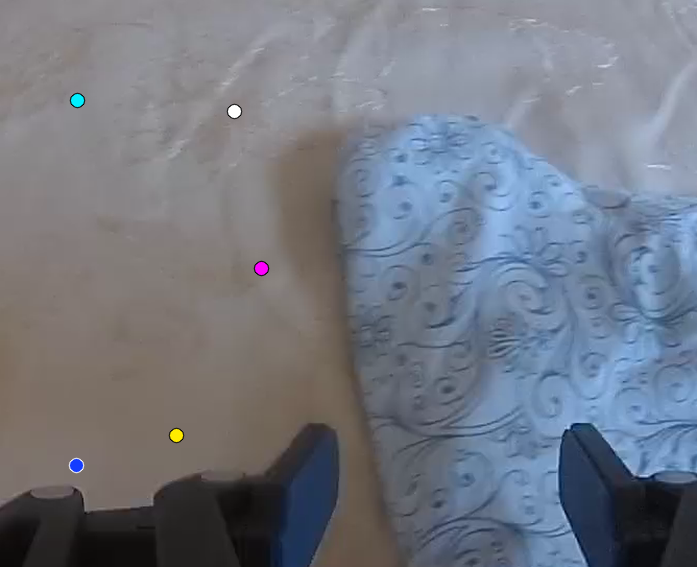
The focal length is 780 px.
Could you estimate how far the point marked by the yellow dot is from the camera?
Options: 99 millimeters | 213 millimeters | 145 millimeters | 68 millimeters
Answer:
213 millimeters
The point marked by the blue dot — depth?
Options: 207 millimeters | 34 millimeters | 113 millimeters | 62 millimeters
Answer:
207 millimeters
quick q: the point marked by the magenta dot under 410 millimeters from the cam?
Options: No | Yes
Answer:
Yes
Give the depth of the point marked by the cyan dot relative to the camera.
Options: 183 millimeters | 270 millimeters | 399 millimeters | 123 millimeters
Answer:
270 millimeters
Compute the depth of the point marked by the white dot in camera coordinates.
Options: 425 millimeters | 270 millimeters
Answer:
270 millimeters
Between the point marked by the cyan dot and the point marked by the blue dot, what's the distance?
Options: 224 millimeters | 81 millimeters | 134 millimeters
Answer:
134 millimeters
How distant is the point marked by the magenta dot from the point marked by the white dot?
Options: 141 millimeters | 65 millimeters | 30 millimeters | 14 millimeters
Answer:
65 millimeters
